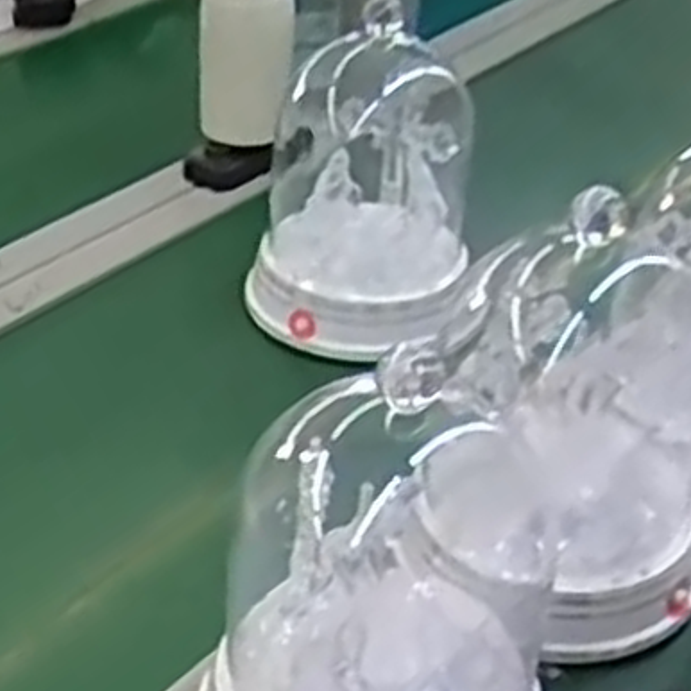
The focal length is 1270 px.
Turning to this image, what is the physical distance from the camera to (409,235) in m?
0.847

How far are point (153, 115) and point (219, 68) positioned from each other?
30.1 centimetres

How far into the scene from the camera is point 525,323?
0.629m

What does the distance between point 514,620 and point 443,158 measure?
1.176 feet

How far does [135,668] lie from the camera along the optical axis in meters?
0.659

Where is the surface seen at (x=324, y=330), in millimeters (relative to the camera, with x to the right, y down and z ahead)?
(-14, -9, 831)

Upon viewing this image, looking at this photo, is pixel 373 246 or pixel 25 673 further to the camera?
pixel 373 246

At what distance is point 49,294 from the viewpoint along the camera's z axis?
863mm

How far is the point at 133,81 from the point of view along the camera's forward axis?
1277 mm

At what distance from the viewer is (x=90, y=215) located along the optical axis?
938 mm

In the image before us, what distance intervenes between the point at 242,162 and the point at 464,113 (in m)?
0.246

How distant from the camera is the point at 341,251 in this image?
2.846ft

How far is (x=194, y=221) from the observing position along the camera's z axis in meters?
0.895

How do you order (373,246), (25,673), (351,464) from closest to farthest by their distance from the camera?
(351,464), (25,673), (373,246)

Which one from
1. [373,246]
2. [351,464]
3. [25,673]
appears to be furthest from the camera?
[373,246]

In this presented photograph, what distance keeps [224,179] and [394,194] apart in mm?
195

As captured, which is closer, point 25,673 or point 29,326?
point 25,673

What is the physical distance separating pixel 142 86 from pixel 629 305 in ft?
2.360

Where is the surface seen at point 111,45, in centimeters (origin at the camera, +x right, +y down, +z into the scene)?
(-27.6, -35.1, 151.3)

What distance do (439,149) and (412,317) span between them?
11.1 centimetres

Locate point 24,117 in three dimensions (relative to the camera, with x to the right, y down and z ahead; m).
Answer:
(-0.319, -0.226, 1.260)

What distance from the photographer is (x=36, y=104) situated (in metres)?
1.261
